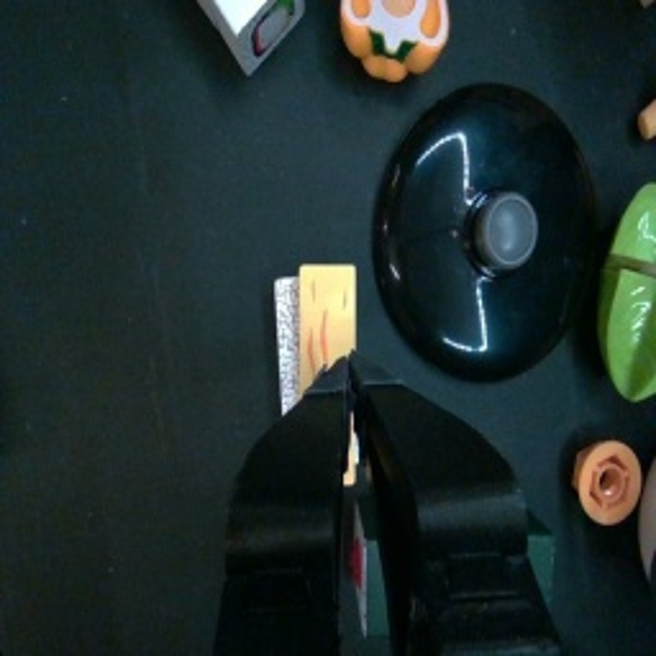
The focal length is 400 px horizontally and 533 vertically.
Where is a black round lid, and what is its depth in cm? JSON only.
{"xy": [483, 237], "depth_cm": 19.1}
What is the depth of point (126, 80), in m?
0.215
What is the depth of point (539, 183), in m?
0.207
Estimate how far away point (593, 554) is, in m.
0.229
